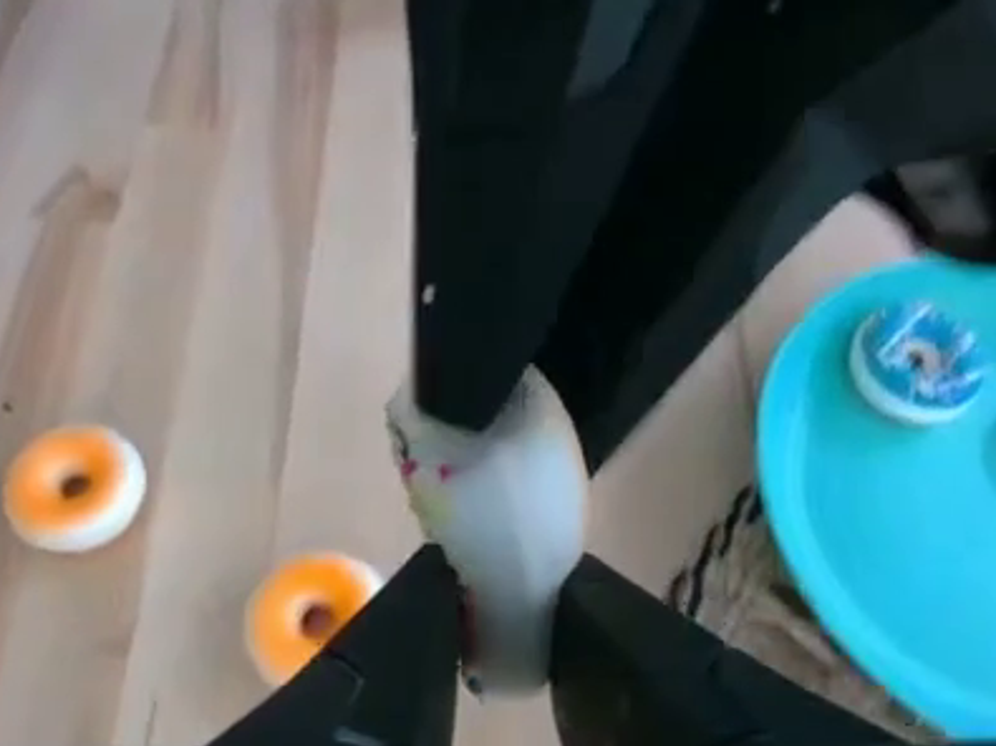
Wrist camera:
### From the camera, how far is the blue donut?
12.3 in.

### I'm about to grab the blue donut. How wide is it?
1.9 in.

